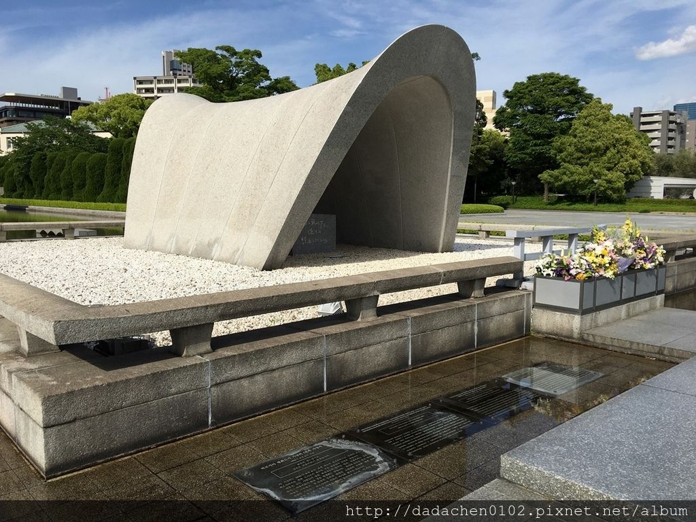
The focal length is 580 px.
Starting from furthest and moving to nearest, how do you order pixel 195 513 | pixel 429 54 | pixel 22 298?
1. pixel 429 54
2. pixel 22 298
3. pixel 195 513

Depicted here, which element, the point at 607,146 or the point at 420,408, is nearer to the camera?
the point at 420,408

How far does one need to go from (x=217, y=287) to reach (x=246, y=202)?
290cm

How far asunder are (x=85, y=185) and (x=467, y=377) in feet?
153

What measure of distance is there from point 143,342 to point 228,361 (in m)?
0.95

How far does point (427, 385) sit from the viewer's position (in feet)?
19.4

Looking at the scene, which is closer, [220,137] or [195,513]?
[195,513]

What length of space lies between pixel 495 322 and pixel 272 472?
4299 millimetres

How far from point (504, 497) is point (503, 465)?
0.25 metres

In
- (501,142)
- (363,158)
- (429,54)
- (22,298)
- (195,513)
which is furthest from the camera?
(501,142)

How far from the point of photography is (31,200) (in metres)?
49.2

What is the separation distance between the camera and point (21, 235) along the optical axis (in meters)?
26.4

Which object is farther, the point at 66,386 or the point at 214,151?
the point at 214,151

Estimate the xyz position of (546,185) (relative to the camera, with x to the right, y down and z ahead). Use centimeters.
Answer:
(1912, -722, 5609)

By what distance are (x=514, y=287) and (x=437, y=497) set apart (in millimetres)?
5124

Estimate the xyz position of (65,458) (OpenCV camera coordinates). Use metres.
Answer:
(-1.91, 1.34, 3.95)

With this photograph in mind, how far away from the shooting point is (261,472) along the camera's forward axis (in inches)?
158

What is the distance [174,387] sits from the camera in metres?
4.48

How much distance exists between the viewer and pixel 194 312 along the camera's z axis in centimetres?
462

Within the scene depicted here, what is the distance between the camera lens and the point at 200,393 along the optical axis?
15.2 ft

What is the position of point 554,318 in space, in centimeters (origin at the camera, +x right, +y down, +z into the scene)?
(279, 77, 787)

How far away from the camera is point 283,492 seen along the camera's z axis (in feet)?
12.2

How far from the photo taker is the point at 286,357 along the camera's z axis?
5.19m
